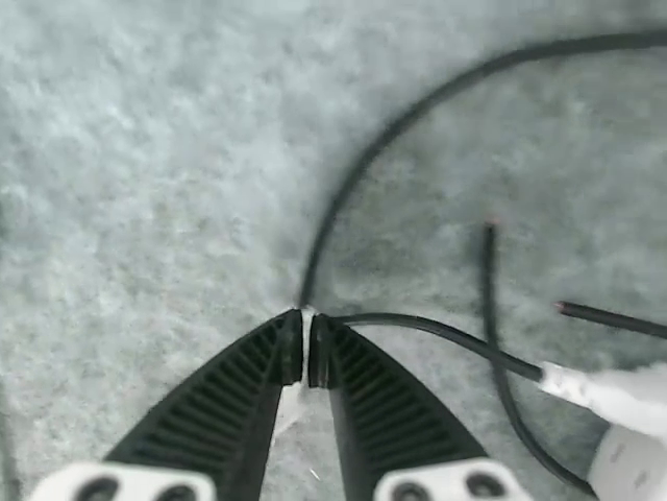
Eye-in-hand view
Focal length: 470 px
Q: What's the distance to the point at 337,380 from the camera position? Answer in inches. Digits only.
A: 4.1
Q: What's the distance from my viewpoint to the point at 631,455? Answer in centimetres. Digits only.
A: 14.1
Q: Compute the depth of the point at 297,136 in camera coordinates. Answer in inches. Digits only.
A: 5.0
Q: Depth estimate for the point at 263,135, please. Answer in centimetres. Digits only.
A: 12.6
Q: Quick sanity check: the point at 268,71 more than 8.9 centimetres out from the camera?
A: Yes
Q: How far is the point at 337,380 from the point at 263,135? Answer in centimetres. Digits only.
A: 6.6
